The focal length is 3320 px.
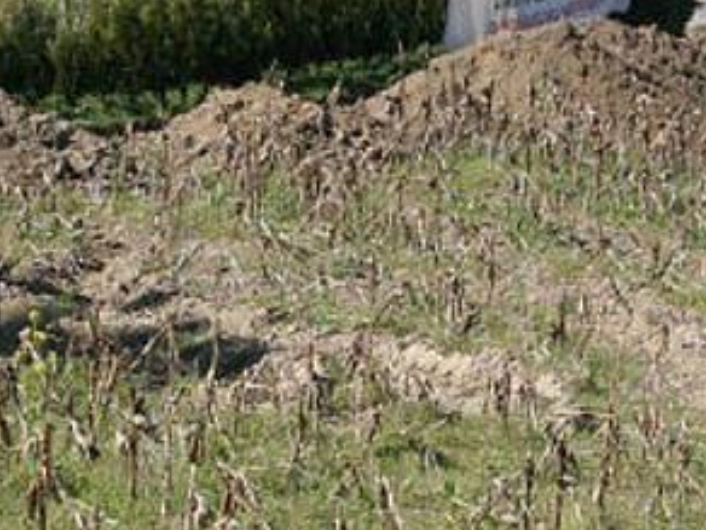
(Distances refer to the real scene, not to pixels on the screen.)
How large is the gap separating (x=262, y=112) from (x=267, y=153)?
1600 millimetres

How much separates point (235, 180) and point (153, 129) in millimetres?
3963

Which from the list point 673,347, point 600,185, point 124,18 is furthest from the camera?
point 124,18

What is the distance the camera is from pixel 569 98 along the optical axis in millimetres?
26530

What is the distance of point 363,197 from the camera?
76.8 feet

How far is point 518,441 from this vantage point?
1661cm

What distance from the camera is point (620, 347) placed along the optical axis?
1871 centimetres

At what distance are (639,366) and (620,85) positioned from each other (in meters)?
8.86

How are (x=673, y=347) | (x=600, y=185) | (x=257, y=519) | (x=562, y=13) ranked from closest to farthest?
(x=257, y=519)
(x=673, y=347)
(x=600, y=185)
(x=562, y=13)

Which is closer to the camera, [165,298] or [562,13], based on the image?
[165,298]

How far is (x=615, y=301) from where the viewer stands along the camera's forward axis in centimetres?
1971

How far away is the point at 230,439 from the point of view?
16.3 m

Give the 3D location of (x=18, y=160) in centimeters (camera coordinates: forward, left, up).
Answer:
(2486, 248, 77)

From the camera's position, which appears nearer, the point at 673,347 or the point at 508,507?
the point at 508,507

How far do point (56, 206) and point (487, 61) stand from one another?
5451 millimetres

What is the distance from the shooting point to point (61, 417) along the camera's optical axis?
16.7 meters

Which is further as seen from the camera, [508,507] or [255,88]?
[255,88]

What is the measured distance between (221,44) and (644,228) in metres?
9.72

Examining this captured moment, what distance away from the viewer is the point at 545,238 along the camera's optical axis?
872 inches

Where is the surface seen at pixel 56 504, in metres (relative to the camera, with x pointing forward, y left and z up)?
(15.10, 1.33, -1.08)

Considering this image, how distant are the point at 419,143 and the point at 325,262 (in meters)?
4.47

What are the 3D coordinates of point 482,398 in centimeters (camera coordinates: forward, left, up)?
(1747, -68, -70)

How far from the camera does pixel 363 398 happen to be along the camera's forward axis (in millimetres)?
17072
